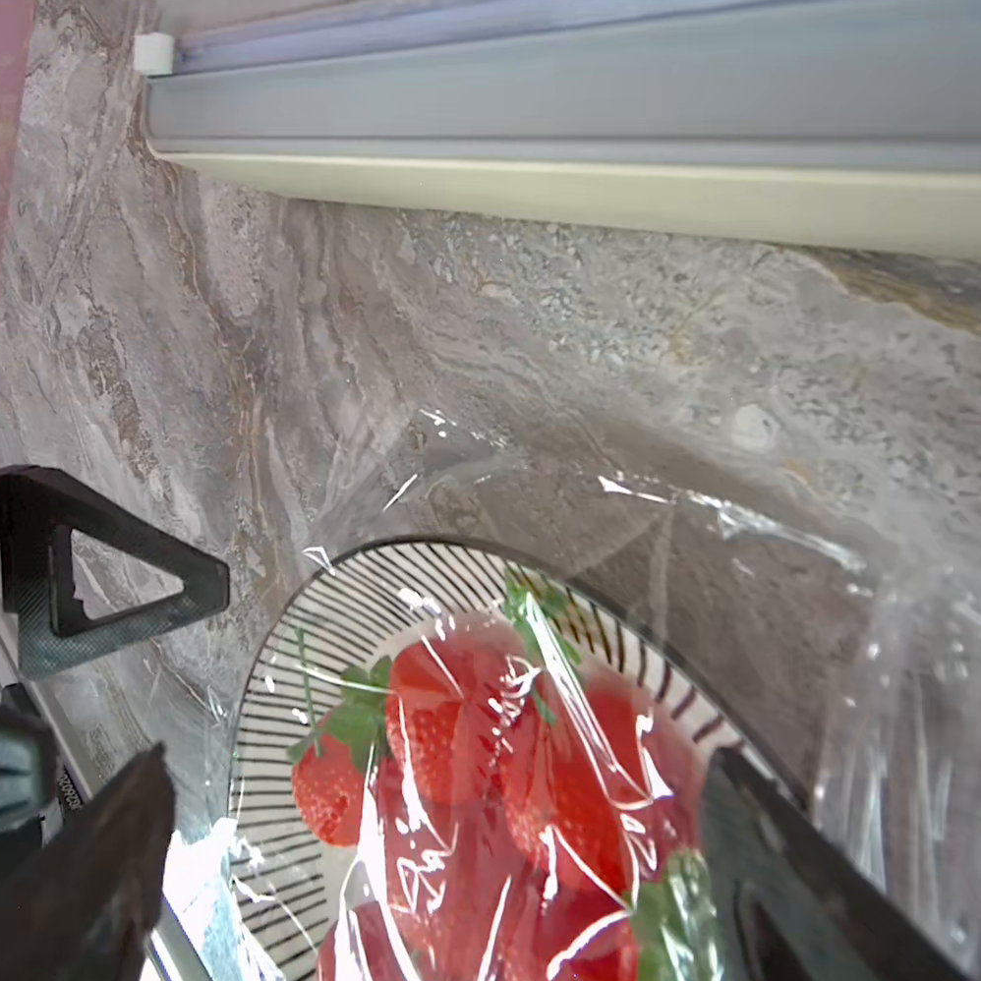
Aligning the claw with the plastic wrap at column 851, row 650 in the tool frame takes 0.092 metres to the right and 0.020 metres down.
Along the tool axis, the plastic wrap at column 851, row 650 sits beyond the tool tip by 0.046 metres.
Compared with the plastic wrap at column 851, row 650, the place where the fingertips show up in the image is lower.
